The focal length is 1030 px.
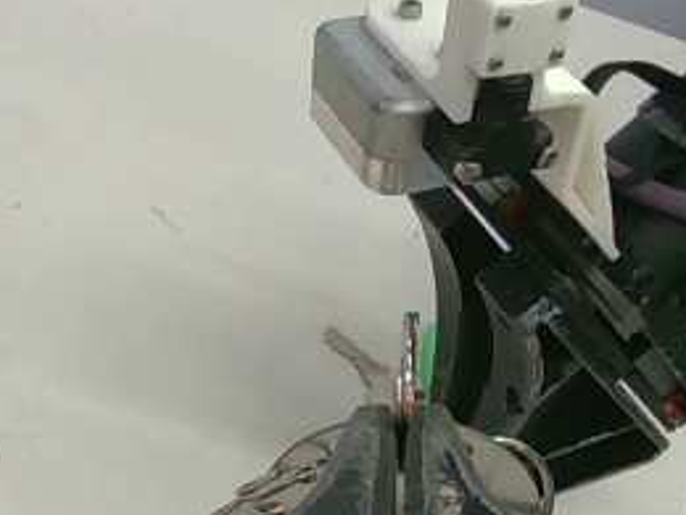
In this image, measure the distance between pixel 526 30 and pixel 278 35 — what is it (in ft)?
1.320

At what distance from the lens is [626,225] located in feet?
0.872

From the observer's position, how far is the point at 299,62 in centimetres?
56.6

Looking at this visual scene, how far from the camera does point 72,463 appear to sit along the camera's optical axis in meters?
0.336

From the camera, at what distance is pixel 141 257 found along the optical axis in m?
0.419

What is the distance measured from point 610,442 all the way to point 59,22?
37.4cm

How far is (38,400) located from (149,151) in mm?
154

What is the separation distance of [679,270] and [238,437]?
16.6 centimetres

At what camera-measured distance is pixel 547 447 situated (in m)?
0.302

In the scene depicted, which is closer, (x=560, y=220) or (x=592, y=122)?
(x=592, y=122)

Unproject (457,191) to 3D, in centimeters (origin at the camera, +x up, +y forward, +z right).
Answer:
(1.7, 27.1, 3.0)

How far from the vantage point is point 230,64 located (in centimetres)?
54.7

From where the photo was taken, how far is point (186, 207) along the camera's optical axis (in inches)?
17.72

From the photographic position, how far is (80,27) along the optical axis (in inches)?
21.52

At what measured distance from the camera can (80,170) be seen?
455 millimetres

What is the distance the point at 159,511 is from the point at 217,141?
0.696 ft

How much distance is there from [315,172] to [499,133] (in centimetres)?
28.4

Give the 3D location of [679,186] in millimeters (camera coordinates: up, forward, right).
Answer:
(18, 263, 88)

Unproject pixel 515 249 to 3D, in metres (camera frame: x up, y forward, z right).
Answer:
(0.002, 0.253, 0.043)
